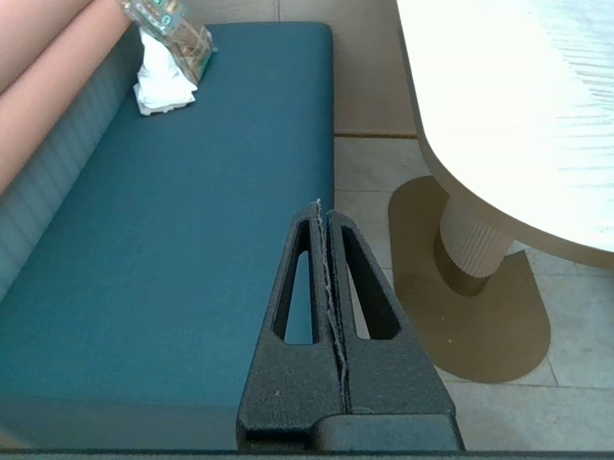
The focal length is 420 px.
1. Estimate depth: the spot at pixel (258, 31).
A. 1.285 m B. 0.637 m
A
2. the depth at the spot at pixel (421, 113)?
A. 1.025 m B. 0.442 m C. 0.673 m D. 1.561 m
B
3. What's the depth to the spot at pixel (180, 181)?
A. 0.825 m B. 1.589 m
A
4. Distance of the spot at pixel (412, 272) from the lens?
A. 2.244 m B. 1.246 m
B
5. For this photo, is the spot at pixel (167, 268) or the spot at pixel (513, 308) closer to the camera?
A. the spot at pixel (167, 268) B. the spot at pixel (513, 308)
A
6. Estimate the distance from the camera to the spot at pixel (187, 269).
A. 0.224 m B. 0.682 m C. 0.128 m D. 0.391 m
B
7. What's the distance between the spot at pixel (421, 113) and the spot at pixel (187, 269)?
A. 0.123 m B. 0.234 m C. 0.442 m
C
